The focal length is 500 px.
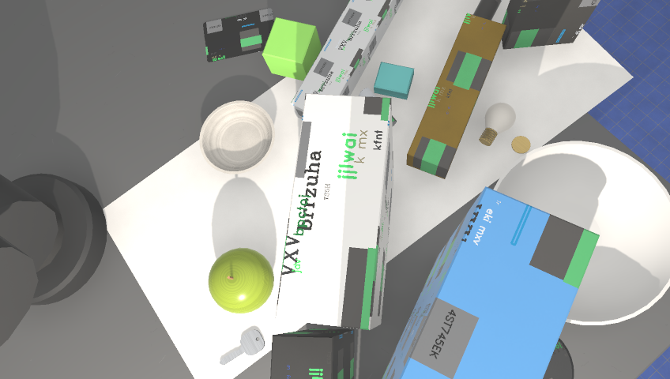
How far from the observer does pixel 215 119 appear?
0.560 meters

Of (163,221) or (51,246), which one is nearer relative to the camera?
(51,246)

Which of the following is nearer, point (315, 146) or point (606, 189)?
point (315, 146)

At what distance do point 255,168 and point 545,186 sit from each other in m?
0.303

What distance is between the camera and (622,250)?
481 mm

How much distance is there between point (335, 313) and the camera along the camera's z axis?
0.300 meters

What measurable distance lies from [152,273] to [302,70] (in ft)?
0.893

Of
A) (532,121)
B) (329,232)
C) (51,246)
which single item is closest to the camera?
(329,232)

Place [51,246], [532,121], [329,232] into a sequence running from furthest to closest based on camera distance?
[532,121]
[51,246]
[329,232]

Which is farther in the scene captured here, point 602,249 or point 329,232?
point 602,249

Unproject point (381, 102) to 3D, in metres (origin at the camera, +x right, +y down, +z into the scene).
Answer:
(0.030, -0.057, 0.329)

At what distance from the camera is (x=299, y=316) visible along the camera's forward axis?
30.3cm

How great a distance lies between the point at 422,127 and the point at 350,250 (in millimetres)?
233

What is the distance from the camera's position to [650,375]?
3.560 feet

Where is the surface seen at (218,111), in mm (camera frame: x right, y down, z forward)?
(-129, -86, 558)

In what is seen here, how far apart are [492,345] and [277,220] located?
350 mm

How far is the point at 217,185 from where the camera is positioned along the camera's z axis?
556mm

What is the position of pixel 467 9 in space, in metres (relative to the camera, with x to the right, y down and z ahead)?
(0.150, -0.205, 0.571)

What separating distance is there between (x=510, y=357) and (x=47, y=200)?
1.657 ft

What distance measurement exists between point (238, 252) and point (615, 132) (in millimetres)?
1086

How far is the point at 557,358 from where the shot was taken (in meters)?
0.366

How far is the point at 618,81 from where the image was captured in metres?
0.530

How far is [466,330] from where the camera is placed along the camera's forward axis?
21.7cm
